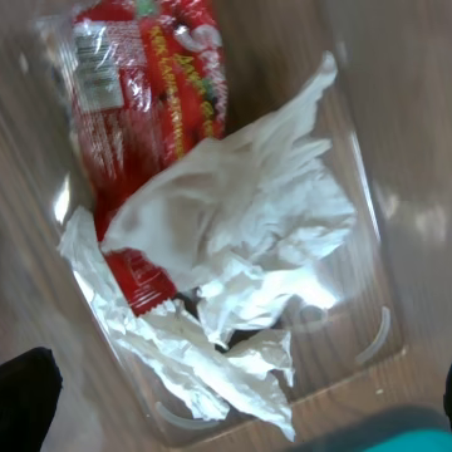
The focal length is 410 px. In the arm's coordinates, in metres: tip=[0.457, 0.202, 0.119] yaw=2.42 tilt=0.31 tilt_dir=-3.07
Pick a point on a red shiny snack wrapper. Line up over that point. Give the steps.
Red shiny snack wrapper: pixel (150, 86)
Where the gripper would land: (207, 256)
Error right in the image ≈ -0.022 m
Error up in the image ≈ 0.072 m
Image right, in the arm's axes = (cos(yaw), sin(yaw)) = (cos(2.42), sin(2.42)) = (-0.751, 0.661)
Image up, in the arm's axes = (-sin(yaw), cos(yaw)) = (-0.661, -0.751)
Move = error right × image right + error up × image up = -0.022 × (-0.751, 0.661) + 0.072 × (-0.661, -0.751) = (-0.031, -0.069) m
Goal = tip + move = (0.457, 0.202) + (-0.031, -0.069) = (0.426, 0.133) m
Distance to move = √((-0.031)² + (-0.069)²) = 0.076 m
Already lined up (within 0.02 m)? 0.076 ≥ 0.02, so no
